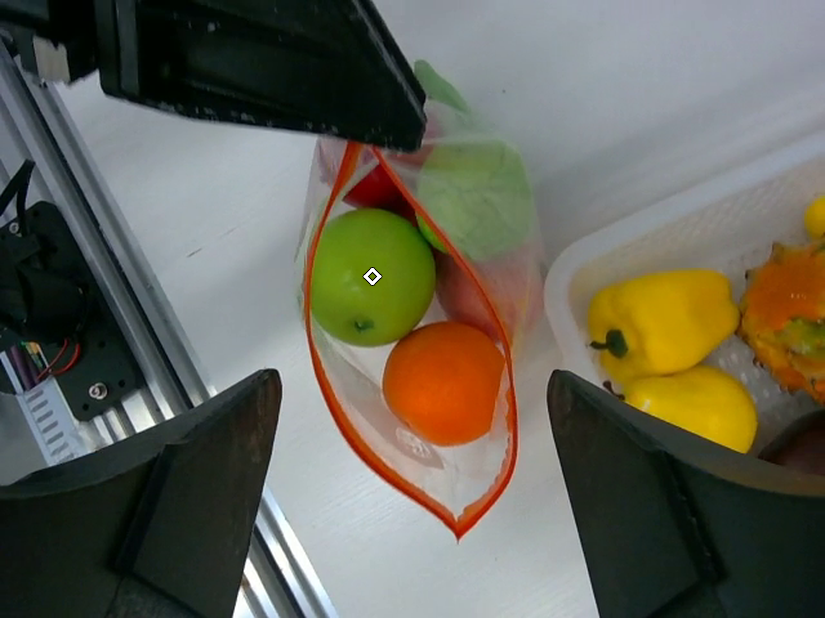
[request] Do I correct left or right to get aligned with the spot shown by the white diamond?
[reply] left
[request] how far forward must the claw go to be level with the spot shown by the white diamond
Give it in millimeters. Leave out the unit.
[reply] 110
